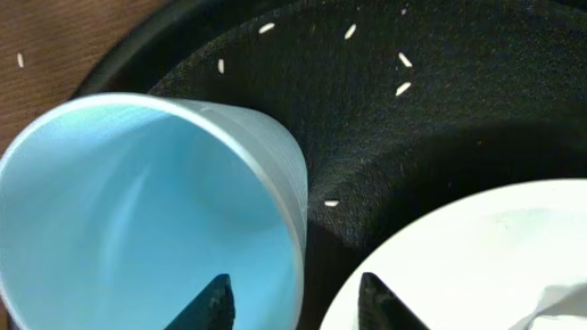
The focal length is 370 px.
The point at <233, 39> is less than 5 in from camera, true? No
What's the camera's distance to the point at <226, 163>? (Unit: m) Roughly 0.158 m.
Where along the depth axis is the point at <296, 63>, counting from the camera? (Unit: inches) 6.0 in, roughly.
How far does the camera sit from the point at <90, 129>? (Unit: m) The camera is 0.100 m from the point at <90, 129>.
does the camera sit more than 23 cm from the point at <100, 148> No
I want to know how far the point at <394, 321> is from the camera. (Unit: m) It's 0.068 m away.
